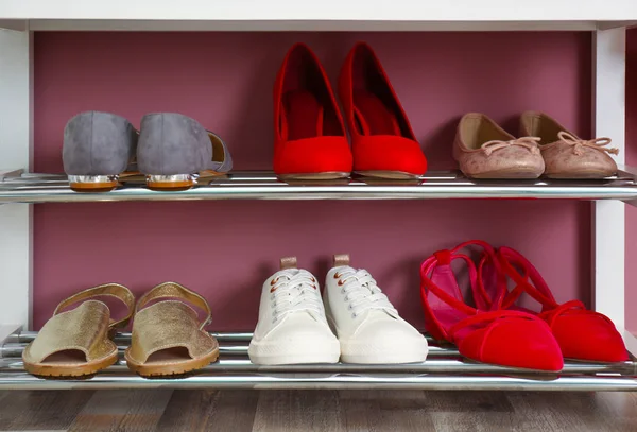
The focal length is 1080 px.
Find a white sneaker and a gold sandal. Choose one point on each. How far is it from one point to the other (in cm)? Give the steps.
White sneaker: at (292, 321), depth: about 123.6 cm
Gold sandal: at (79, 335), depth: about 122.4 cm
Gap across the image: about 24.2 cm
Depth gap = 123.6 - 122.4 = 1.2 cm
Total distance = sqrt(gap across the image^2 + depth gap^2) = sqrt(24.2^2 + 1.2^2) = 24.2 cm
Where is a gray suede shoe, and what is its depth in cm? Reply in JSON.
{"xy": [178, 152], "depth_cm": 118.8}
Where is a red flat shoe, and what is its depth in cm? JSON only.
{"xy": [558, 317], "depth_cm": 130.3}
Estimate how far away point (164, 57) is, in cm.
146.2
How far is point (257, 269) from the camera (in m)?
1.49
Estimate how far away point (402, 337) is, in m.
1.22
